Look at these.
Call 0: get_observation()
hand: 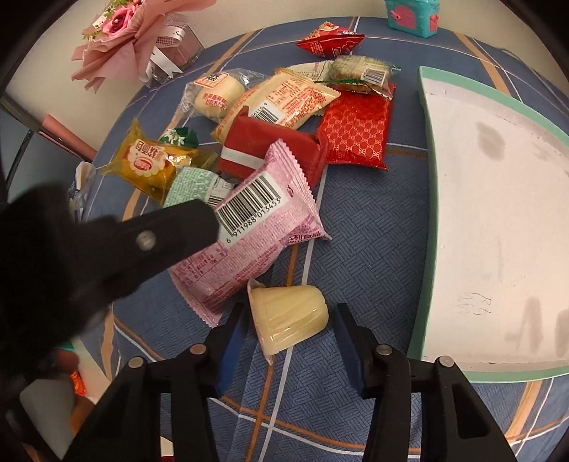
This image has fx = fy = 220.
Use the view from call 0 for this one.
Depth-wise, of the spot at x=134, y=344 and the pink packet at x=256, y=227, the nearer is the pink packet at x=256, y=227.
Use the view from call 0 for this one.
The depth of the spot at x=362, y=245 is 128 millimeters.
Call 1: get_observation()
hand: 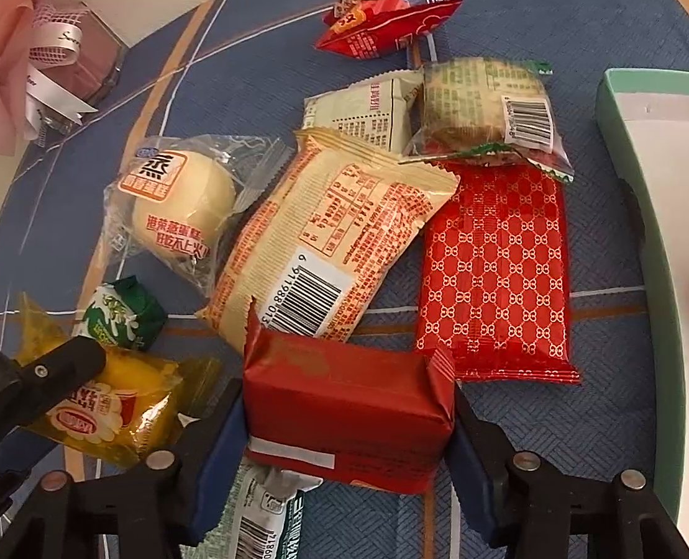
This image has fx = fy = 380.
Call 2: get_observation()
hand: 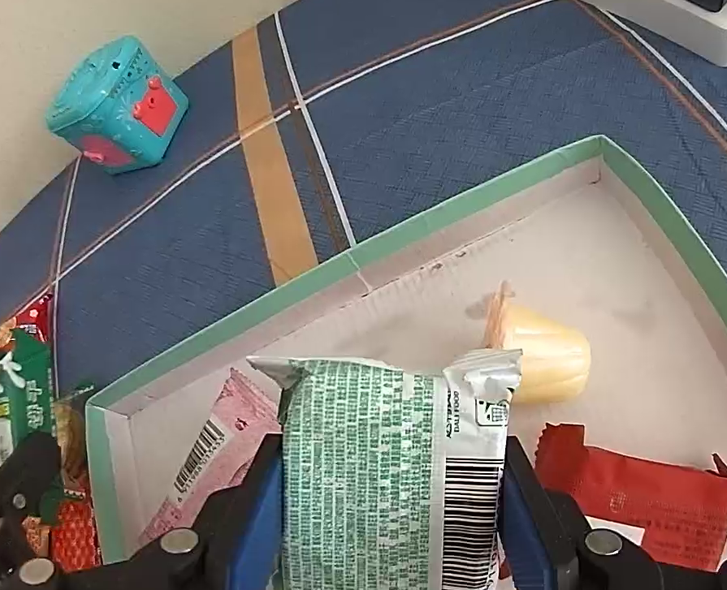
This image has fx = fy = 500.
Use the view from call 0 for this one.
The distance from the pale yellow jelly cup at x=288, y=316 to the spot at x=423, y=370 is 66 millimeters.
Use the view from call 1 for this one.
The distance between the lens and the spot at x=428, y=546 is 110 millimeters.
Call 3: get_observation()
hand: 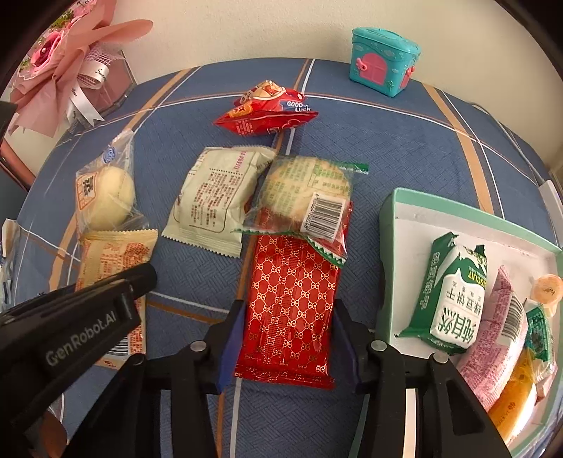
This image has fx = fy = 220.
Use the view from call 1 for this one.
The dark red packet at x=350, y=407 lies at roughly 93 millimeters from the camera.
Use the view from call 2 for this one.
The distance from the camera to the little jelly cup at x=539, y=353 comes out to 159 millimeters.
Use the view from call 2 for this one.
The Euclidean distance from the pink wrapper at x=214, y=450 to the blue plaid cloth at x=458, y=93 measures 220 millimeters.
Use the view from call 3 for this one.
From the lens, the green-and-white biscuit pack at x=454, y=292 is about 93 millimeters away.
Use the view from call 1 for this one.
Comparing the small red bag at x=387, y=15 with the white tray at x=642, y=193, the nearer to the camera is the white tray.
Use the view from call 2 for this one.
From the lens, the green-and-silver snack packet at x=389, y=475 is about 100 millimeters away.
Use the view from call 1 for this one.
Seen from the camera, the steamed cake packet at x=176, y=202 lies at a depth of 152 millimeters.
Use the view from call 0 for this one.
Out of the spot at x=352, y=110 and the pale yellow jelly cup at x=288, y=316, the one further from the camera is the spot at x=352, y=110.
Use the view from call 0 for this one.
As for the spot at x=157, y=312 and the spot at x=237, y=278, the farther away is the spot at x=157, y=312.
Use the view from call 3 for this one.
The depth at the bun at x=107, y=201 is 113 millimeters.
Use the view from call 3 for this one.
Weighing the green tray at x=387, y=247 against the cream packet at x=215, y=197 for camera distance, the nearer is the green tray.
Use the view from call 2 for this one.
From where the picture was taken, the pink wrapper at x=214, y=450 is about 186 millimeters away.
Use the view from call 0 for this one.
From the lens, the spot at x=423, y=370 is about 64 millimeters away.
